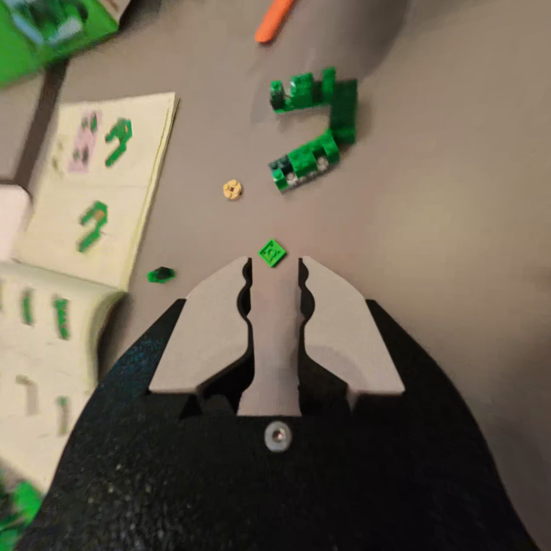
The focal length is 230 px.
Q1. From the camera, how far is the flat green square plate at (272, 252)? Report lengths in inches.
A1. roughly 6.9in

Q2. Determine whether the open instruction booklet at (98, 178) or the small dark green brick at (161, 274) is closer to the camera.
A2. the small dark green brick

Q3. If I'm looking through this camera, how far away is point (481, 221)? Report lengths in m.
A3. roughly 0.139m

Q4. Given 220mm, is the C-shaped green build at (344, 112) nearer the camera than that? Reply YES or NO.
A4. YES

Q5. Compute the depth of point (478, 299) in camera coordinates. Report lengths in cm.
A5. roughly 13.5cm

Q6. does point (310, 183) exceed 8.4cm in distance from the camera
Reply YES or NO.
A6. YES

